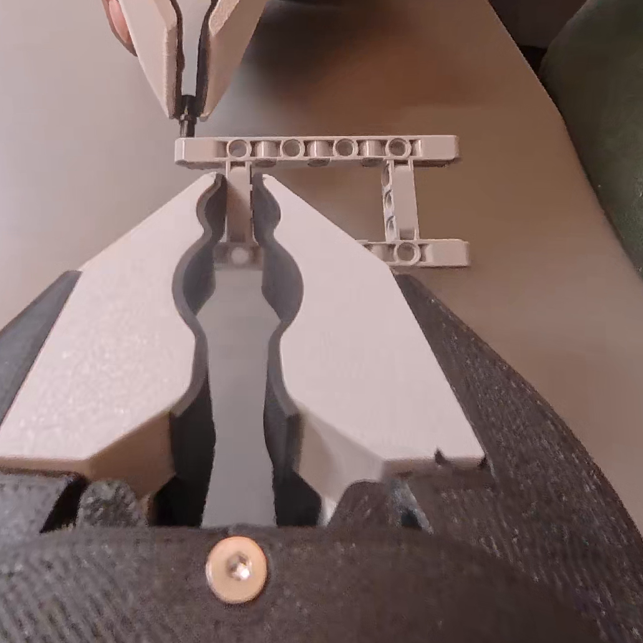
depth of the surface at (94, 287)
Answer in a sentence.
That's 8.7 centimetres.
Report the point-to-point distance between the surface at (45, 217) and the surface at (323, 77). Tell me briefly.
~15.6 centimetres
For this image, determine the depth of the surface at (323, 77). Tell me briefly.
Estimated at 24.8 centimetres.
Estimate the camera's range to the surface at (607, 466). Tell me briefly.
Maybe 20.3 centimetres.
